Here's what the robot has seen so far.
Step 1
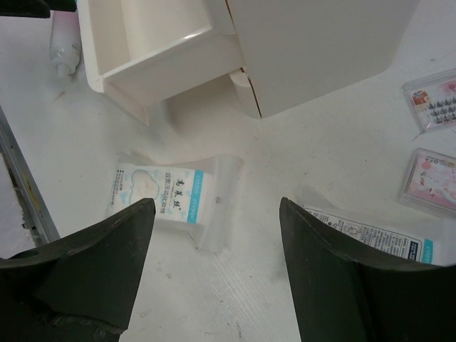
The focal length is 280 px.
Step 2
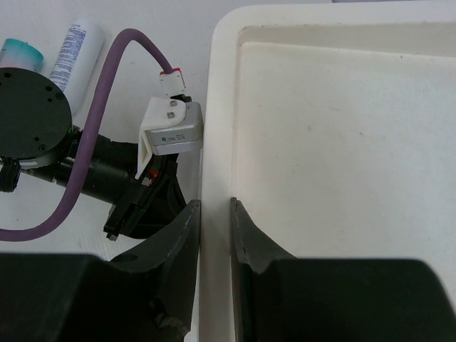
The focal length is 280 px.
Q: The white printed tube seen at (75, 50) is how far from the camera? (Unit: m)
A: Roughly 0.365 meters.
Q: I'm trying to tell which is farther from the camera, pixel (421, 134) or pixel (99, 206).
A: It would be pixel (99, 206).
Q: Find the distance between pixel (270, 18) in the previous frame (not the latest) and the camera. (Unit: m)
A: Looks like 0.225 meters.
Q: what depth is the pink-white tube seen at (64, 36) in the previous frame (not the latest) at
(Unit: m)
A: Close to 0.450 meters.
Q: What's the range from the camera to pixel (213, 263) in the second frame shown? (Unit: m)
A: I'd say 0.133 meters.
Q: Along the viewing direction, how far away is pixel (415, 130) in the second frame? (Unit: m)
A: About 0.170 meters from the camera.
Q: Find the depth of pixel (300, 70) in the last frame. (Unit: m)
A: Around 0.170 meters.
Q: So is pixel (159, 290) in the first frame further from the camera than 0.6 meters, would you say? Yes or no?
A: No
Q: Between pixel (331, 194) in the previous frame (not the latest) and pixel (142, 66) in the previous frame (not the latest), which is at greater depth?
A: Pixel (331, 194) in the previous frame (not the latest).
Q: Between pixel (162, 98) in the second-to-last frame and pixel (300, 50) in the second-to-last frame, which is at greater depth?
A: Pixel (162, 98) in the second-to-last frame, I'd say.
